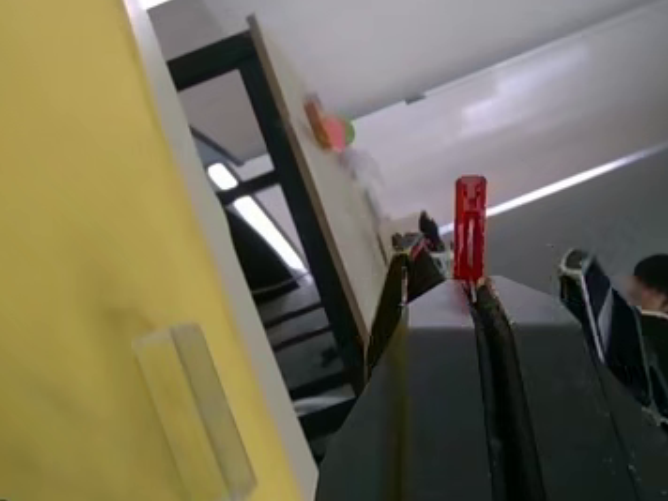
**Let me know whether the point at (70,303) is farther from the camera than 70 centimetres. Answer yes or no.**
no

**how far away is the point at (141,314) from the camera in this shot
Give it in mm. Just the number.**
386

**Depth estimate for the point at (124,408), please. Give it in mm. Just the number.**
330

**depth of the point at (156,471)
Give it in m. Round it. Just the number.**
0.33

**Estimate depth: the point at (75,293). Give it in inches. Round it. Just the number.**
13

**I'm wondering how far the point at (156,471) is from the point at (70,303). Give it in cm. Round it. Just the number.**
8

